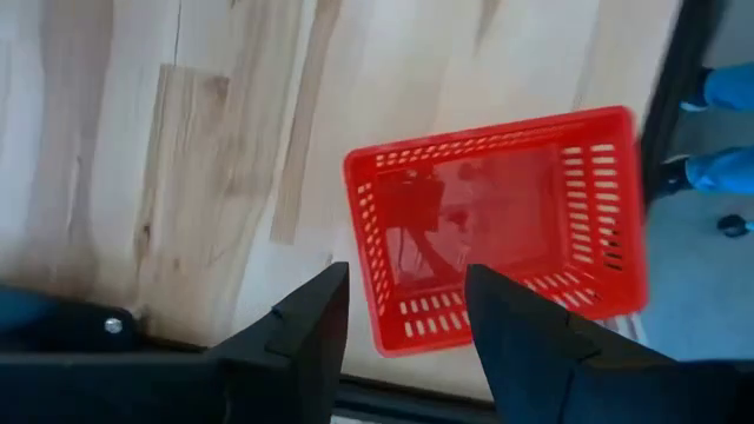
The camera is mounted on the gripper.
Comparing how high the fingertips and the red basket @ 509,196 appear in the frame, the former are lower.
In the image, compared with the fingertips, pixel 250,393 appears lower.
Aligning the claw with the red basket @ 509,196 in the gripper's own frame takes 0.078 m right and 0.022 m down.
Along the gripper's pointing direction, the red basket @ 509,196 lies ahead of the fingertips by 0.155 m.
